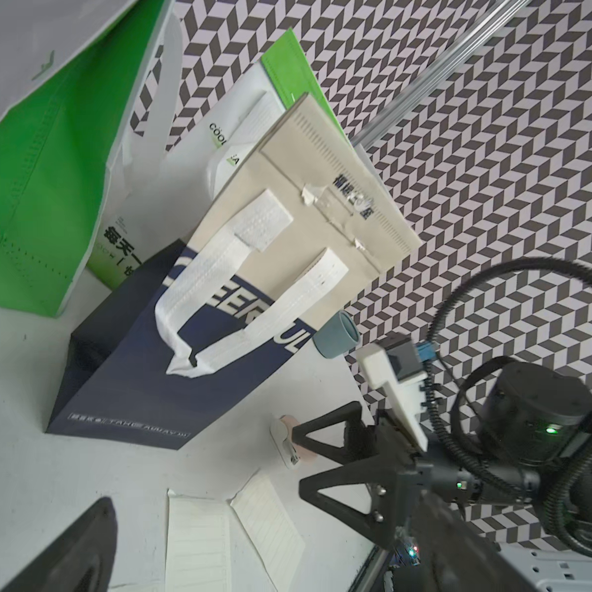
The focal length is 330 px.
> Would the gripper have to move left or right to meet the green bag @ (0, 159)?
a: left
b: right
a
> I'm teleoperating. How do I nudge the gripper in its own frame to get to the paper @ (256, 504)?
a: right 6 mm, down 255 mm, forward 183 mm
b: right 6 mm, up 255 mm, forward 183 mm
a
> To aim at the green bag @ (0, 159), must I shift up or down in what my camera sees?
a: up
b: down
a
